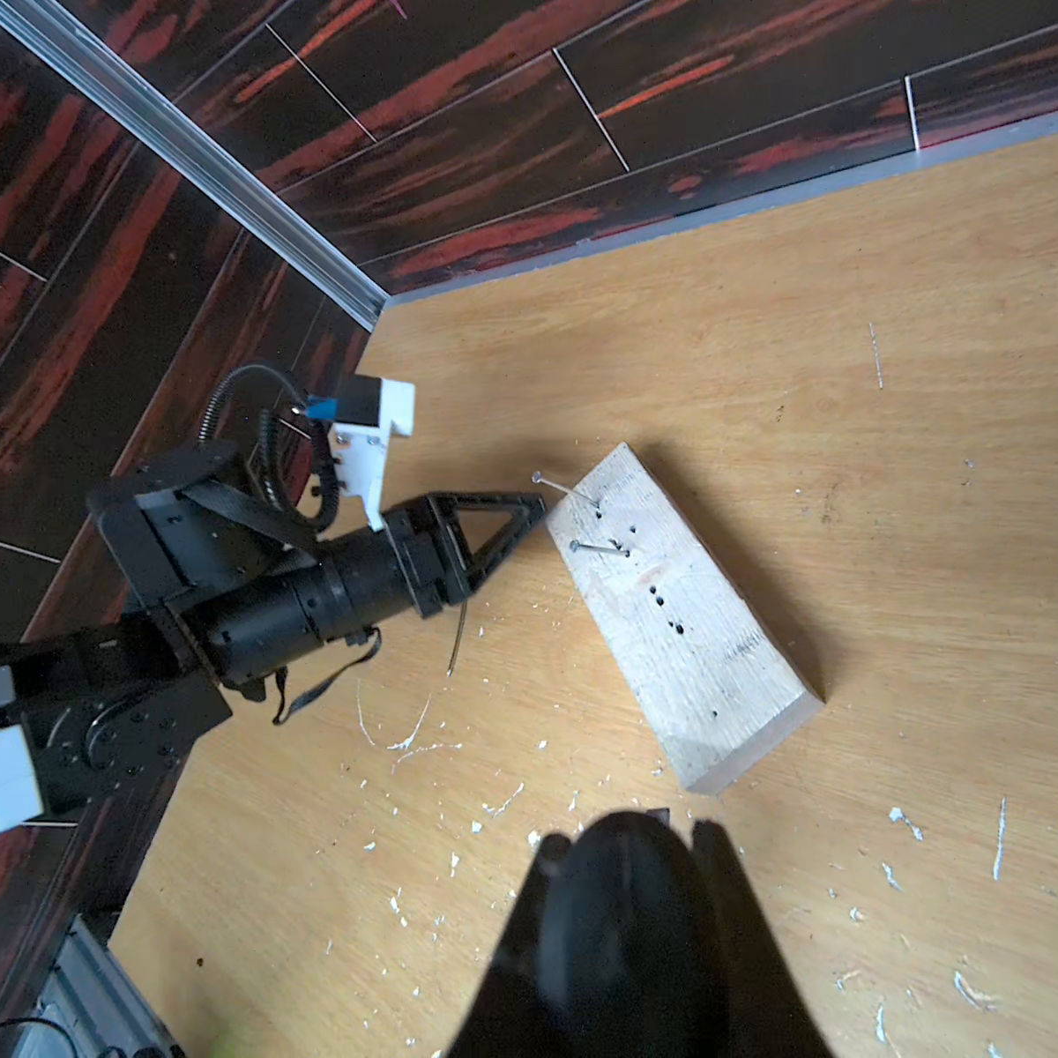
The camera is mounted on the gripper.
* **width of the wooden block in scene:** 7.8 centimeters.
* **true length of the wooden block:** 20.0 centimeters.
